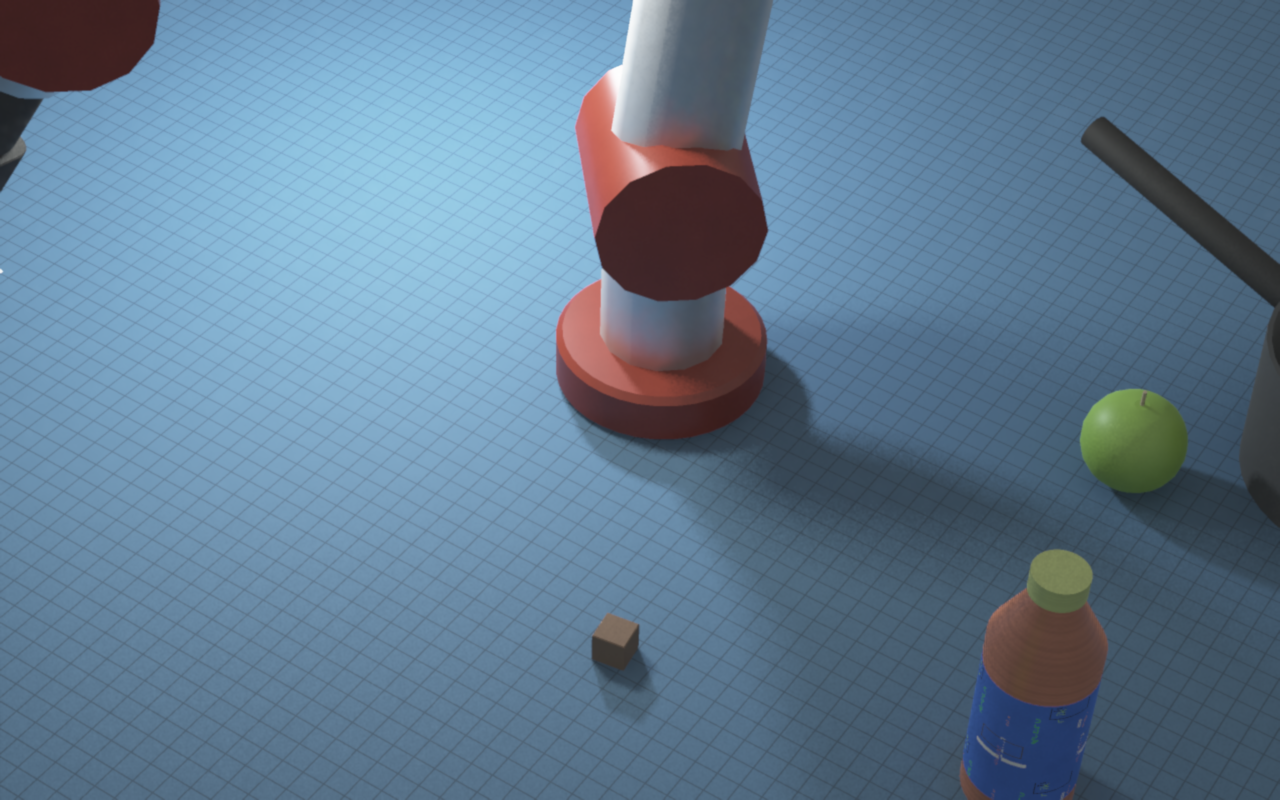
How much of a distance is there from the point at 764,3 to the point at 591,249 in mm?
331

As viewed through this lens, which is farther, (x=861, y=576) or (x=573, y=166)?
(x=573, y=166)

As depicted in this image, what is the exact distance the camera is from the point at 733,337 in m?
1.48

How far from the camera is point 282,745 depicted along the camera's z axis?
4.201ft

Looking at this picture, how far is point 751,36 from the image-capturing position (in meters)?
1.31

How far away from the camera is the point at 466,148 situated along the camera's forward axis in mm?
1678

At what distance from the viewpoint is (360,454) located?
1447 millimetres

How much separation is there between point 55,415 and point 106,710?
0.791 feet

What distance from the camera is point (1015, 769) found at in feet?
4.03

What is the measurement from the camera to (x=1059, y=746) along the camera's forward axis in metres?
1.22

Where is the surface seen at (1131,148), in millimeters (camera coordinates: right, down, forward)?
(305, -156, 1498)

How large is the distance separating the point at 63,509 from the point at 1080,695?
1.960 feet

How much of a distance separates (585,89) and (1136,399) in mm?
508

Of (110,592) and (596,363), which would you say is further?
(596,363)

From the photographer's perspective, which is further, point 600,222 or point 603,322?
point 603,322

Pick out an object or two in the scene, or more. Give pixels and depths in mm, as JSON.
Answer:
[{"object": "bottle", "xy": [1036, 687], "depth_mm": 1184}]

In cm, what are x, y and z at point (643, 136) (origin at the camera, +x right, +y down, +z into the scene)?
(0.2, -14.7, 135.2)

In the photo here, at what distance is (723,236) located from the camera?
1374mm
